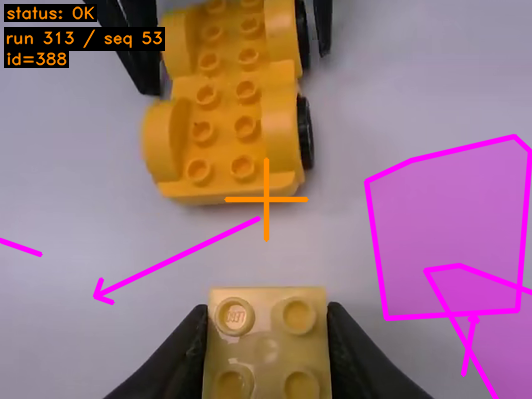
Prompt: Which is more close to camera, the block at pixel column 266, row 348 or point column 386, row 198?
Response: block at pixel column 266, row 348

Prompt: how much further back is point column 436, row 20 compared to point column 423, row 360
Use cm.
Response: 4.2

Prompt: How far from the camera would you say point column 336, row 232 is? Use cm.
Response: 11.9

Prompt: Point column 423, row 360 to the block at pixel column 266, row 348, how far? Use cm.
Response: 5.3

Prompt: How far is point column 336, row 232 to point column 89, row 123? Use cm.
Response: 13.6

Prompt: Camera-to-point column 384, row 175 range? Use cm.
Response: 12.2

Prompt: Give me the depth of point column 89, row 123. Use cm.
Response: 16.6

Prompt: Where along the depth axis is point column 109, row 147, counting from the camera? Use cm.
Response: 15.7

